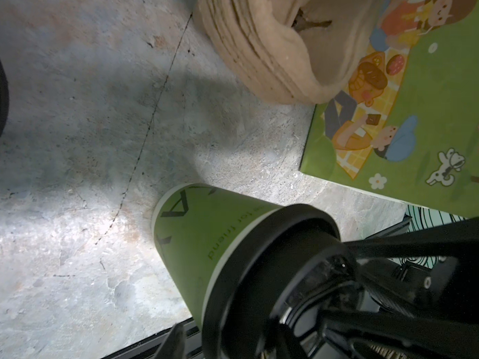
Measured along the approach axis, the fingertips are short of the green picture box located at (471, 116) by 4 inches.
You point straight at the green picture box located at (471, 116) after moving 7 inches to the right and 3 inches up.
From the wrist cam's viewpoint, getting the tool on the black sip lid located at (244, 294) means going up.
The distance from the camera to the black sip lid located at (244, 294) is 3 inches.
